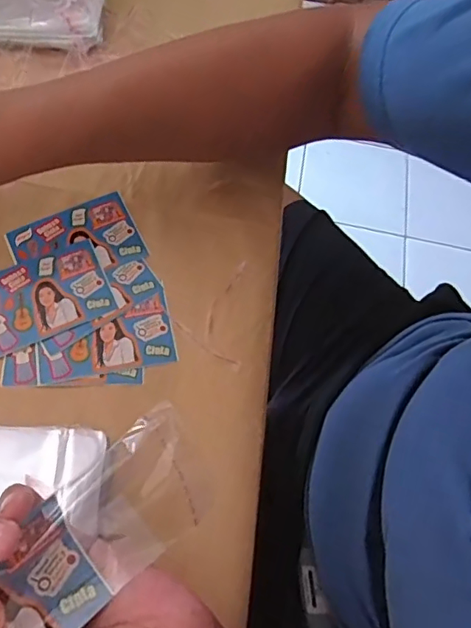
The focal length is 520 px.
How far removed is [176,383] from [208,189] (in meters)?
0.149

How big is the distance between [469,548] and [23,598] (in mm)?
230

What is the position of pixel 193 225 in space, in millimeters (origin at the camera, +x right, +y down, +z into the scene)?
(-34, -69, 383)

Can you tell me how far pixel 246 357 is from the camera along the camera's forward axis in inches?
13.90

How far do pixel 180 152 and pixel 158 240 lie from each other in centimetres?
6.7

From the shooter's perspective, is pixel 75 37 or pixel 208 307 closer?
pixel 208 307

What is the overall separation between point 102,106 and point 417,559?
0.332 m

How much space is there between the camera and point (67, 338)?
337 mm

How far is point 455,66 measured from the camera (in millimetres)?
269

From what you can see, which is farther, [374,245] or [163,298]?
[374,245]

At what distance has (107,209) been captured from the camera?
0.375 m

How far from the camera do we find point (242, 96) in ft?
1.055

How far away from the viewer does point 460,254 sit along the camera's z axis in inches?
57.90

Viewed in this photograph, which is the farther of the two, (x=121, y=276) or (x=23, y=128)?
(x=121, y=276)

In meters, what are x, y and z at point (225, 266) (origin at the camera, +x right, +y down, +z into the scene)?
(-0.010, -0.037, 0.373)

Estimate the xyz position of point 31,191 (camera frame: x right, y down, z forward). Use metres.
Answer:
(-0.155, -0.094, 0.366)

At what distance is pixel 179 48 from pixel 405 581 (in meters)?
0.353

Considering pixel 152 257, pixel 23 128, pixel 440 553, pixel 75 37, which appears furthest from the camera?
pixel 75 37

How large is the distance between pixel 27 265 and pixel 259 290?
165 millimetres

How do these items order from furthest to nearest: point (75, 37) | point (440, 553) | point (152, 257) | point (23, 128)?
point (75, 37) > point (152, 257) > point (440, 553) > point (23, 128)

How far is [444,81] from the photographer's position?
0.275 metres

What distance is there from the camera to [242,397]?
1.116ft

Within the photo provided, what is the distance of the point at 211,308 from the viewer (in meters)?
0.357
